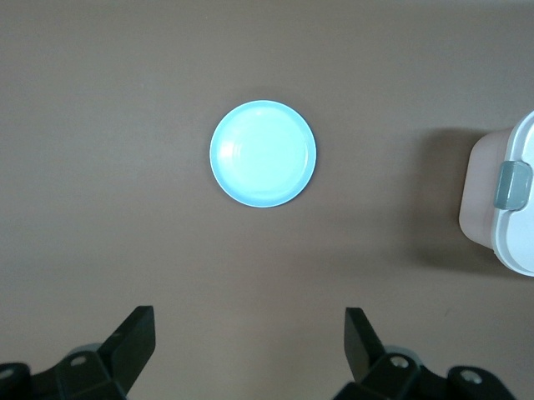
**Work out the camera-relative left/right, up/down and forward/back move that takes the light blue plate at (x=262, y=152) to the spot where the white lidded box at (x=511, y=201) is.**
33.5 cm to the right, then 8.7 cm down, then 15.0 cm back

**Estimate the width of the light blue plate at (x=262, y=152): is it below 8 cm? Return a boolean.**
False

